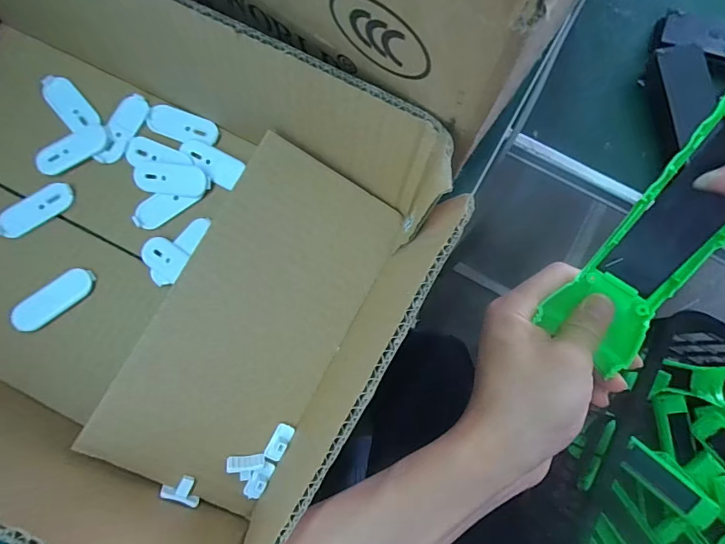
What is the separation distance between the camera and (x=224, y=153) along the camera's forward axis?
268 millimetres

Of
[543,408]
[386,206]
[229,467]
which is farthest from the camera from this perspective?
[386,206]

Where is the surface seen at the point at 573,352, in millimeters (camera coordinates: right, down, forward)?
(105, 40, 206)

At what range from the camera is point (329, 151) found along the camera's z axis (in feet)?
0.802

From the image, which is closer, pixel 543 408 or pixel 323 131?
pixel 543 408

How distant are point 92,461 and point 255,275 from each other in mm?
122

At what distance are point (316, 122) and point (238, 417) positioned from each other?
0.172 meters

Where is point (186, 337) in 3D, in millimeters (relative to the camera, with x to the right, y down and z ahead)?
(-94, 35, 222)

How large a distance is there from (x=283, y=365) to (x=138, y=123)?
0.187m

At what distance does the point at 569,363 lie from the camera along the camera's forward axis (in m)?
0.204

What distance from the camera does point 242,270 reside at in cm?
23.3

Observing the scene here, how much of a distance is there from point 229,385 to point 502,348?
150 mm

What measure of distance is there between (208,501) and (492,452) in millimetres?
152

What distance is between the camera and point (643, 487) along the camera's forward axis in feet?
1.843

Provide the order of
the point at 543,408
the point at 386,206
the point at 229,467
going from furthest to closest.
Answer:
the point at 386,206
the point at 229,467
the point at 543,408

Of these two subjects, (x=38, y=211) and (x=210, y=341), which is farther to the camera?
(x=38, y=211)

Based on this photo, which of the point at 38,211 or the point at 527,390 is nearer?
the point at 527,390

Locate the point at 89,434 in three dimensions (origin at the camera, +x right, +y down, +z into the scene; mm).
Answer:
(-136, 81, 208)

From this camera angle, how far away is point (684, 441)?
56.9 cm

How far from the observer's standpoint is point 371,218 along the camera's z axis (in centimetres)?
25.1

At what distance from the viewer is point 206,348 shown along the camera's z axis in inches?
8.87

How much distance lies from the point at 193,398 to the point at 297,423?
5.9cm

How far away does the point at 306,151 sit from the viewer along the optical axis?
24.3 cm
